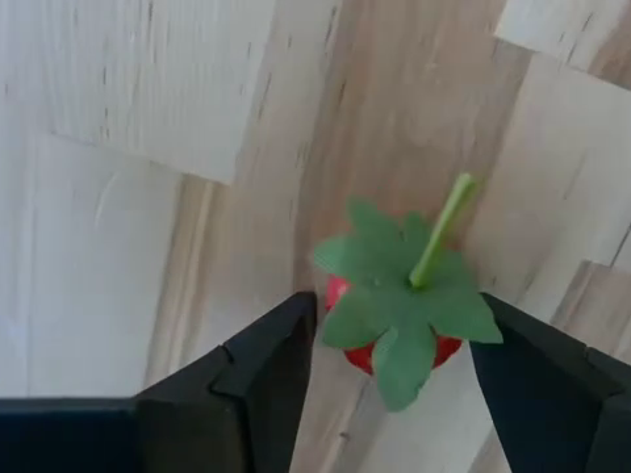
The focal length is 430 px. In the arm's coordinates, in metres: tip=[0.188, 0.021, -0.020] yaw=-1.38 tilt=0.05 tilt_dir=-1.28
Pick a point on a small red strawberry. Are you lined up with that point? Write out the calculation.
Small red strawberry: pixel (395, 315)
Spot straight below the gripper: (399, 315)
Gap right in the image ≈ -0.003 m
Gap up in the image ≈ 0.011 m
Image right, in the arm's axes = (cos(yaw), sin(yaw)) = (cos(-1.38), sin(-1.38)) = (0.190, -0.982)
Image up, in the arm's axes = (-sin(yaw), cos(yaw)) = (0.982, 0.190)
Move = gap right × image right + gap up × image up = -0.003 × (0.190, -0.982) + 0.011 × (0.982, 0.190) = (0.010, 0.005) m
Target = tip + move = (0.188, 0.021) + (0.010, 0.005) = (0.198, 0.026) m
Length of the move = √(0.010² + 0.005²) = 0.011 m
Lined up (within 0.02 m)? 0.011 < 0.02, so yes
